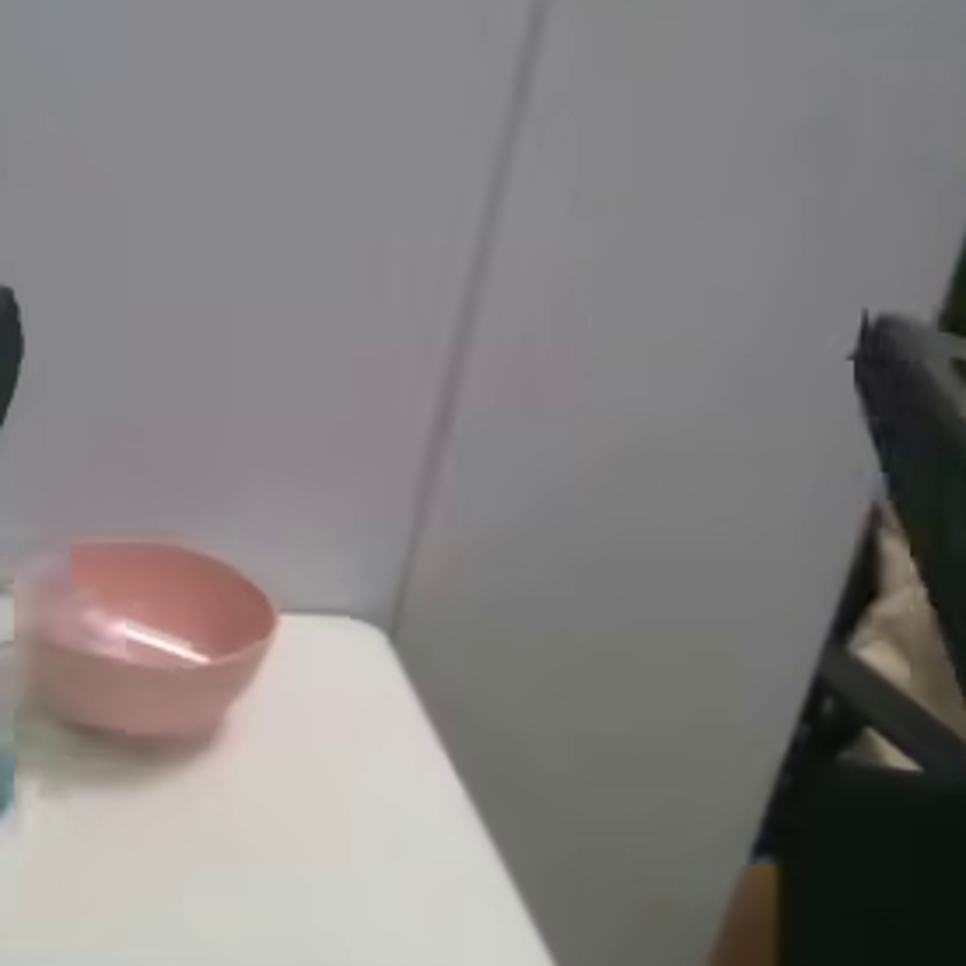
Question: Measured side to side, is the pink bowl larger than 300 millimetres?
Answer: No.

